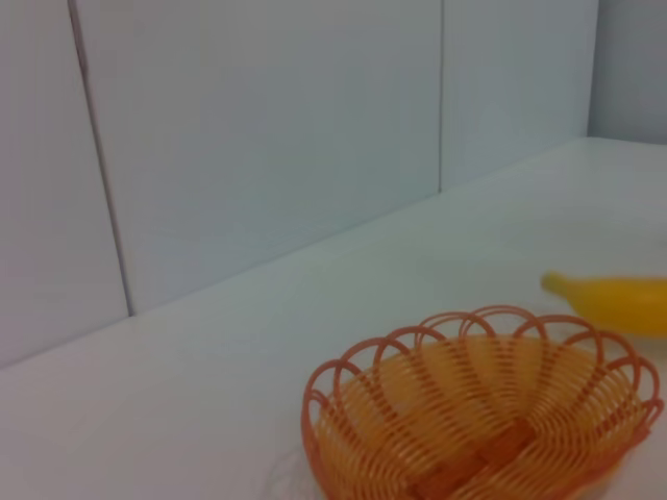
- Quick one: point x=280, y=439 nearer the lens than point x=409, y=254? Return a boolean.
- true
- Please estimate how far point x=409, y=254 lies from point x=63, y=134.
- 0.295m
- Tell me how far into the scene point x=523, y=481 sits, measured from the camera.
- 0.289m
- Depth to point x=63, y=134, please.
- 0.397m
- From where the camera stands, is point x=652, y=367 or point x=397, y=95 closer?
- point x=652, y=367
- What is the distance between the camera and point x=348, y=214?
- 0.611m
